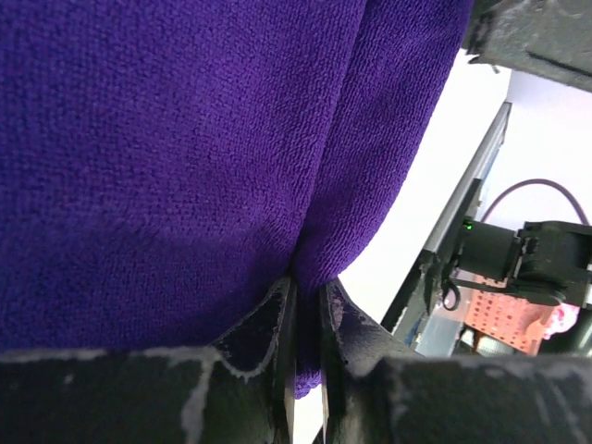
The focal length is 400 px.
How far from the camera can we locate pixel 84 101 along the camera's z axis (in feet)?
0.216

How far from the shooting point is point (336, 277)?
124mm

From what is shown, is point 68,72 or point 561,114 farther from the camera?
point 561,114

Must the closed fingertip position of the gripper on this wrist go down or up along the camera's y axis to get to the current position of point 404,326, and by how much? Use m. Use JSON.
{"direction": "down", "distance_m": 0.077}

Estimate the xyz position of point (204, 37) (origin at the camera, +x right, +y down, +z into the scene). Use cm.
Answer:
(-1.8, -3.7, 8.1)

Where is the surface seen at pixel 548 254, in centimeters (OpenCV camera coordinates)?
(25.7, 3.4, 39.4)

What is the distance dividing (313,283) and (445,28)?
0.084 m

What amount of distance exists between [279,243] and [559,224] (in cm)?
39.9

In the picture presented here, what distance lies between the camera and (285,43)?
98 mm

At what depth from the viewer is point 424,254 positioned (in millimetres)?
378

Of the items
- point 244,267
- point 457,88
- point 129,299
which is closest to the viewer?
point 129,299

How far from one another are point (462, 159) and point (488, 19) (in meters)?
0.346

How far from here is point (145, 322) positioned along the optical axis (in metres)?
0.092

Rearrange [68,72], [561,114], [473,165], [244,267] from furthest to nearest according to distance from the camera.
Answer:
[561,114] → [473,165] → [244,267] → [68,72]

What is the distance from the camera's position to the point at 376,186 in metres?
0.121

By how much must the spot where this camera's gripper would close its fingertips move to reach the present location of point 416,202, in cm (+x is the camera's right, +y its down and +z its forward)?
(8.8, -3.4, 15.5)

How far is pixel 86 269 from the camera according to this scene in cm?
7.7

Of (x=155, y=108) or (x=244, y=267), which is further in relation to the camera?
(x=244, y=267)

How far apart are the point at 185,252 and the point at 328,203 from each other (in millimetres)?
49

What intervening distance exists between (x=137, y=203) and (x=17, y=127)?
24 millimetres

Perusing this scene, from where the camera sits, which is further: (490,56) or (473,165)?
(473,165)

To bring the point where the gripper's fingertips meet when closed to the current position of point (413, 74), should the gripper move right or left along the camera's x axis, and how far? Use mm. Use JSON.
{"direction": "right", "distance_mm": 30}

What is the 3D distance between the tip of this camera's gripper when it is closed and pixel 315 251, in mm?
27

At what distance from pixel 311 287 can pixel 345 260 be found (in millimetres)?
15

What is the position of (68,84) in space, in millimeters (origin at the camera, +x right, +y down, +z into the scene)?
(-35, -21, 63)

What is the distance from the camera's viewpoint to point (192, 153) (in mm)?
86

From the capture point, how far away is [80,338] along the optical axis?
0.080 meters
